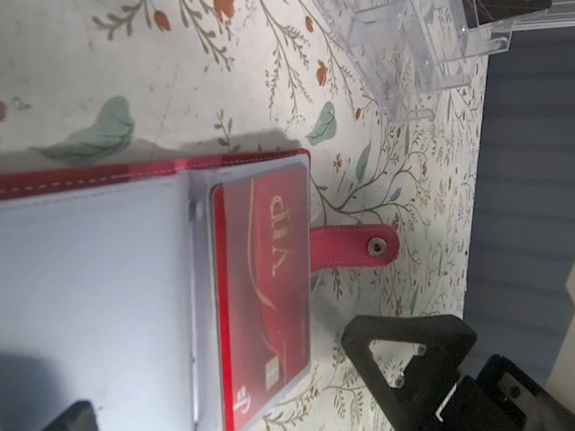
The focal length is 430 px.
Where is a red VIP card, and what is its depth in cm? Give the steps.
Position in the image: (260, 210)
Edges: (259, 175), (268, 405)
Apparent size = sqrt((268 - 259)^2 + (405 - 175)^2) = 230 px
Physical size: about 8.6 cm
Depth = focal length * physical size / apparent size = 430 * 8.6 / 230 = 16.1 cm
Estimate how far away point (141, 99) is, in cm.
12.5
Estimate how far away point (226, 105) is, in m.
0.16
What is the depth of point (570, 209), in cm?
70.2
